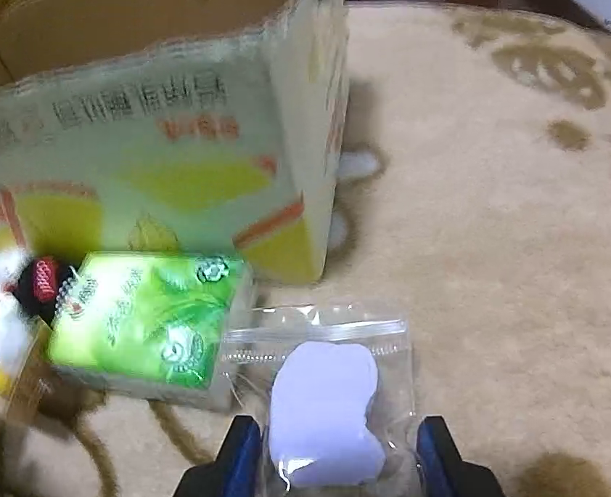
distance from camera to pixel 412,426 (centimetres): 11.4
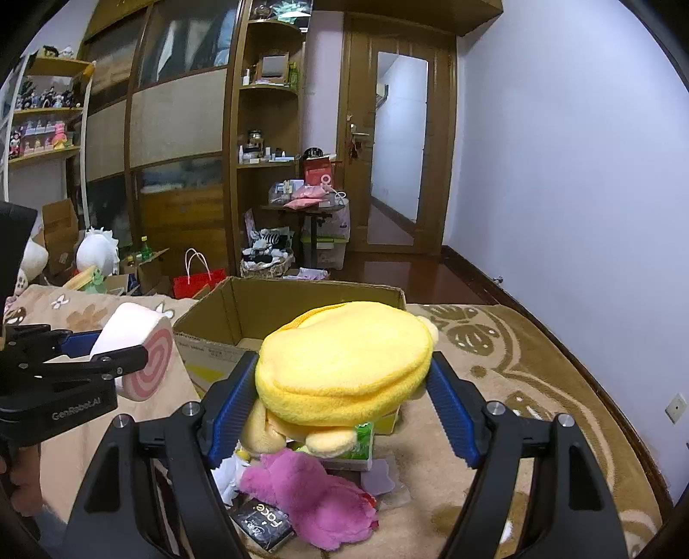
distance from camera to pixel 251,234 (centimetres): 142.7
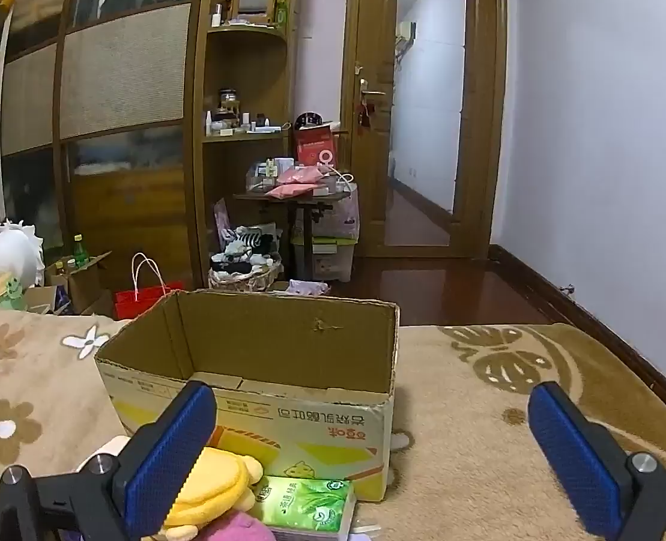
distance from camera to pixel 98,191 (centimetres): 139.8
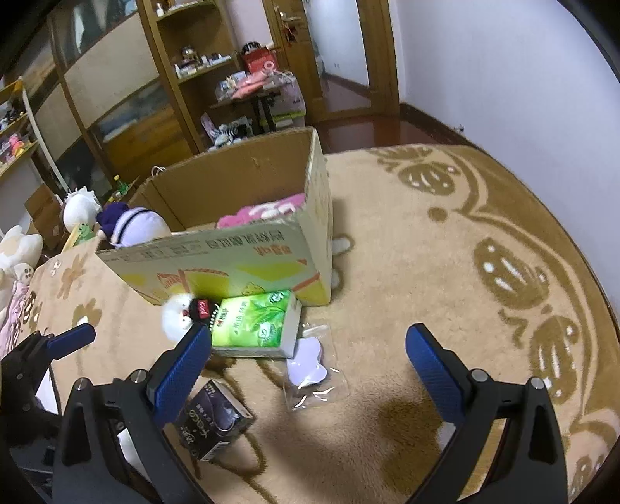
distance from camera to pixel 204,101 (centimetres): 113.2
